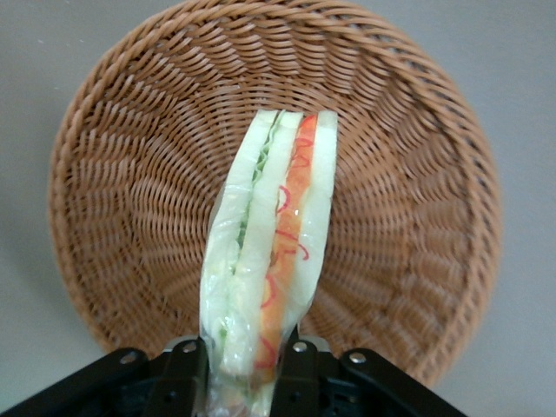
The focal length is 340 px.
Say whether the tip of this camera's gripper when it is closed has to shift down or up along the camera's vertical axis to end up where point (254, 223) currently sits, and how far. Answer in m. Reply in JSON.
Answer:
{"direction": "up", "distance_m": 0.048}

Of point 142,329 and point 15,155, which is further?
point 15,155

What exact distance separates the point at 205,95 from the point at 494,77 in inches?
7.79

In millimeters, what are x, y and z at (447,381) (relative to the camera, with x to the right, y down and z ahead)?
(135, 137, 271)

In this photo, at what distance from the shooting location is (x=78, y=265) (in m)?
0.24

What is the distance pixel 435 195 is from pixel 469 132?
0.05 meters

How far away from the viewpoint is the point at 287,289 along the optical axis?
13.5 centimetres

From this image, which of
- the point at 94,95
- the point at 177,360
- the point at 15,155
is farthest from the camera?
the point at 15,155

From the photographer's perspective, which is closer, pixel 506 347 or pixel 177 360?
pixel 177 360

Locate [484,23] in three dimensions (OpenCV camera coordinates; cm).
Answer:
(13.3, -12.4, 21.8)

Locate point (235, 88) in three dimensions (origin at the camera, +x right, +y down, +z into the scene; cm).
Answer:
(-3.1, -8.8, 23.7)

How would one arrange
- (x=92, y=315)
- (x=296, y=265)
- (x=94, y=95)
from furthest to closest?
1. (x=92, y=315)
2. (x=94, y=95)
3. (x=296, y=265)

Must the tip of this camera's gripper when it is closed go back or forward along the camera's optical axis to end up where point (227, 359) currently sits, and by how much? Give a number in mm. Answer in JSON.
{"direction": "back", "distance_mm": 40}

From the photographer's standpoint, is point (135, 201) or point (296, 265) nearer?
point (296, 265)

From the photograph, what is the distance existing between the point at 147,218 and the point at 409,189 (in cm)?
19.9

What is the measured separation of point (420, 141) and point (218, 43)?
13.9 cm

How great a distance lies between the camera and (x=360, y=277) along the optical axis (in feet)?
0.81

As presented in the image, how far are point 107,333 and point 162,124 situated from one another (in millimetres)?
162

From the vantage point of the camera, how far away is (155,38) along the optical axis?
0.20 m

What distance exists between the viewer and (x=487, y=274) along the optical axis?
19.1 centimetres

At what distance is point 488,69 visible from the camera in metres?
0.22

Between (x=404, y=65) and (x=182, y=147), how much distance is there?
0.524ft

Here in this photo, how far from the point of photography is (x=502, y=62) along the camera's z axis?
0.726ft

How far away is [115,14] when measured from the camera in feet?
0.83

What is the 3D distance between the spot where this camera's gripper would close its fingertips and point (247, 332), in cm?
3.7

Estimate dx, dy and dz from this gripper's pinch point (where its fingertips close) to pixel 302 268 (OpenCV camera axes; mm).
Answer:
(21, -29, -24)

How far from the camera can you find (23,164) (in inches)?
11.49
